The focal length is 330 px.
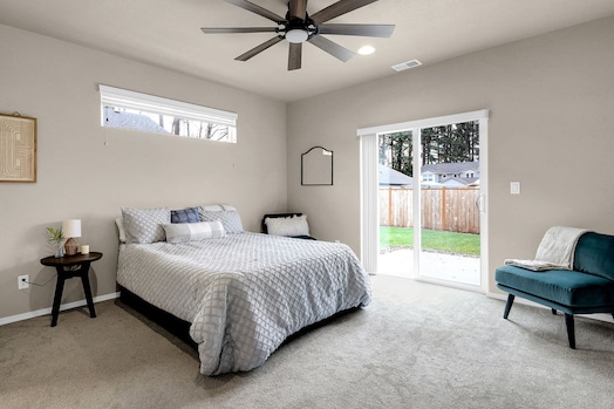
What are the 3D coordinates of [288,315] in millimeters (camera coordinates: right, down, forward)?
(-146, 838, 2520)

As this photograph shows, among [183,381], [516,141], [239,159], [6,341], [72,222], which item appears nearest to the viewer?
[183,381]

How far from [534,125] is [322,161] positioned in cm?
267

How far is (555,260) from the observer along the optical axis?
314 centimetres

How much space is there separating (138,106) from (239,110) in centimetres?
152

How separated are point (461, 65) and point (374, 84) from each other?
3.61 ft

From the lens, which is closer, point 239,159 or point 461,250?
point 461,250

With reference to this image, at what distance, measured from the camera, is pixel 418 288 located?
4089 millimetres

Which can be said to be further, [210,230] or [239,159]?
[239,159]

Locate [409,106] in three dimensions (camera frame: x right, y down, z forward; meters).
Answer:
(1.29, -1.27, 4.31)

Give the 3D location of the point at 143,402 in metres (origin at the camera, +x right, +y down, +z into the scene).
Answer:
(-0.94, 1.13, 1.85)

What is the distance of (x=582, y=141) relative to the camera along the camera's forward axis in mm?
3270

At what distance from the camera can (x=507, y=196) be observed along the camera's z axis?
12.1 ft

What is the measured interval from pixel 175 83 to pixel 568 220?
454 centimetres

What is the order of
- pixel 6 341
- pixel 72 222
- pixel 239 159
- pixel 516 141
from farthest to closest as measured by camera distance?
1. pixel 239 159
2. pixel 516 141
3. pixel 72 222
4. pixel 6 341

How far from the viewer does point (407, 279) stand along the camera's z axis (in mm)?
4490

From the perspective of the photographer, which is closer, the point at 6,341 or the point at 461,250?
the point at 6,341

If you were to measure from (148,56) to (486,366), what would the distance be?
13.9 ft

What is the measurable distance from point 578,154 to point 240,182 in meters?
3.88

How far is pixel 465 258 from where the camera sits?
163 inches

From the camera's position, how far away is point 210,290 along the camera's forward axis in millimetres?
2206

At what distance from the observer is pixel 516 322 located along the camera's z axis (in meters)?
3.14

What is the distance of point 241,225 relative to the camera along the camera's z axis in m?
4.66
